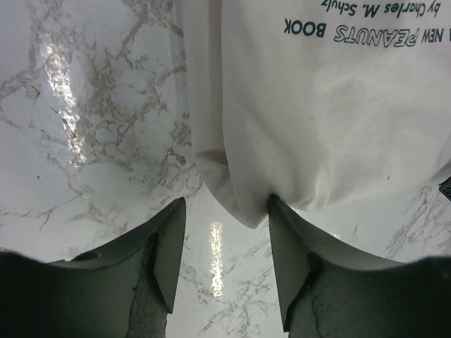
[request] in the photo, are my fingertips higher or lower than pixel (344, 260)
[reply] Higher.
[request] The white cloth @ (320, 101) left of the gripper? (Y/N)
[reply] N
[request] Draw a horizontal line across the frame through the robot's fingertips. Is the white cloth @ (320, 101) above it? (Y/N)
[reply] Y.
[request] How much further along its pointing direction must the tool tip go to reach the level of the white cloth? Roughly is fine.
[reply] About 0.03 m.
